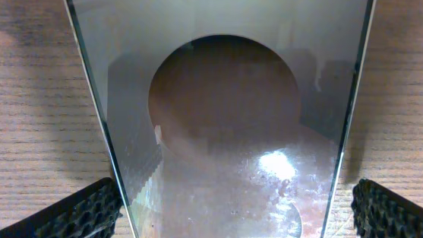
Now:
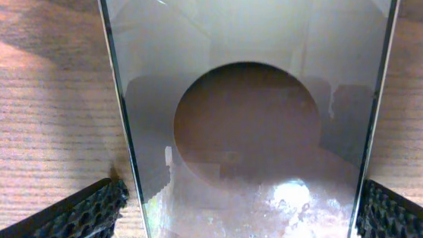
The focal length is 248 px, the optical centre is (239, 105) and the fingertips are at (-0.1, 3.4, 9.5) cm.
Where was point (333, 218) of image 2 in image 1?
[312, 192]
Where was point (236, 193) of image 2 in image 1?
[217, 170]
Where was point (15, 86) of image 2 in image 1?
out of view
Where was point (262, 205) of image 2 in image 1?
[243, 182]
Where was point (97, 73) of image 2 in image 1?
[63, 48]
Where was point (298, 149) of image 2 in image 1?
[280, 125]
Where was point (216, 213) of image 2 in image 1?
[200, 190]
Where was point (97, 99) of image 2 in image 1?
[66, 77]
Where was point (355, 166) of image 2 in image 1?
[334, 143]
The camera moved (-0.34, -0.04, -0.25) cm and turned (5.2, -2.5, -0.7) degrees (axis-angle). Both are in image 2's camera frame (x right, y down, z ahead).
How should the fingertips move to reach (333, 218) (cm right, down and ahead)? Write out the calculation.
Same point in image 1: (312, 192)
Lens distortion: small
With the camera's turn undone = (312, 192) rotated by (-5.2, 2.5, 0.7) degrees = (326, 221)
Parallax in x = 326 − 333 = -7 px, too small to triangulate
Depth ≈ 8.8 cm
Right of the camera = (x − centre x) × depth / focal length = (333 − 239) × 8.8 / 248 = 3.3 cm
Down from the camera = (y − centre y) × depth / focal length = (218 − 105) × 8.8 / 248 = 4.0 cm
From the fingertips = (right, down, depth) − fingertips = (3.3, 4.0, 8.8) − (-0.1, 3.4, 9.5) = (3.4, 0.6, -0.7) cm
Between the fingers? maybe
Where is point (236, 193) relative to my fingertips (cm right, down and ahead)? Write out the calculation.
Same point in image 1: (217, 170)
Lens distortion: small
With the camera's turn undone = (217, 170) rotated by (-5.2, 2.5, 0.7) degrees = (226, 194)
Parallax in x = 226 − 236 = -10 px
Pixels from centre = 226 − 239 = -13 px
Depth = (focal length × move right − pixels from centre × move ahead) / parallax = (248 × (-0.34) − (-13) × (-0.25)) / (-10) = (-84.32 − 3.25) / (-10) = -87.57 / (-10) = 8.8 cm
Right of the camera = (x − centre x) × depth / focal length = (236 − 239) × 8.8 / 248 = -0.1 cm
Down from the camera = (y − centre y) × depth / focal length = (193 − 105) × 8.8 / 248 = 3.1 cm
From the fingertips = (right, down, depth) − fingertips = (-0.1, 3.1, 8.8) − (-0.1, 3.4, 9.5) = (0.0, -0.3, -0.7) cm
Between the fingers? yes
